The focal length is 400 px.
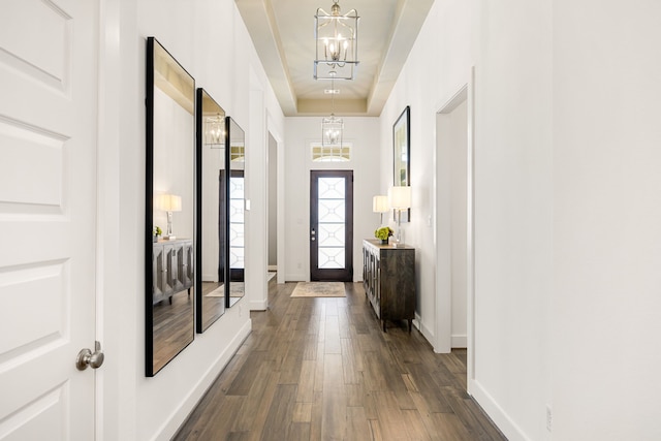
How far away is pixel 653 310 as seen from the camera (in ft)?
4.42

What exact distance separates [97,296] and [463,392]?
2.41 meters

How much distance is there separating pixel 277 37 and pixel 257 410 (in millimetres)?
4083

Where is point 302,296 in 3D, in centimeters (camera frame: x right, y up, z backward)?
(-45, -121, -627)

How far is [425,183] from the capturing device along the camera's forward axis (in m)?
4.12

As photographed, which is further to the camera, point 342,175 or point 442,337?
point 342,175

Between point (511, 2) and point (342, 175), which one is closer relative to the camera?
point (511, 2)

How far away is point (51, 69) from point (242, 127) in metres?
2.88

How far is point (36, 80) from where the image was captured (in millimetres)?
1088

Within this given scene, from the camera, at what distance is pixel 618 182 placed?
143cm

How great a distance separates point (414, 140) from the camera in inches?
183

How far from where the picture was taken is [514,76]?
214cm

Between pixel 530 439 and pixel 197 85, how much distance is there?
278 cm

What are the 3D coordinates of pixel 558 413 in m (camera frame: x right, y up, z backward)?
(0.90, -0.77, -1.58)

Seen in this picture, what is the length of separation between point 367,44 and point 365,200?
311cm

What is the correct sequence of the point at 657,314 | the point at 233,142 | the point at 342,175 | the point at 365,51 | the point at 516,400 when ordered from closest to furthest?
the point at 657,314 < the point at 516,400 < the point at 233,142 < the point at 365,51 < the point at 342,175

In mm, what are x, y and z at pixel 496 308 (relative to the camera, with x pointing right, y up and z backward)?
(987, -523, -2365)

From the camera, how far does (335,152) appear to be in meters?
7.86

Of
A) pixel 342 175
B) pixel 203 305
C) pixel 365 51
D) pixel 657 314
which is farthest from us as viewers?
pixel 342 175

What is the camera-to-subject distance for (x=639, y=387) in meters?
1.36

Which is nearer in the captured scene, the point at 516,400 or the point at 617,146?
the point at 617,146

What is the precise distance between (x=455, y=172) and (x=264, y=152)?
254cm

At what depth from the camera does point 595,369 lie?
1.46 m
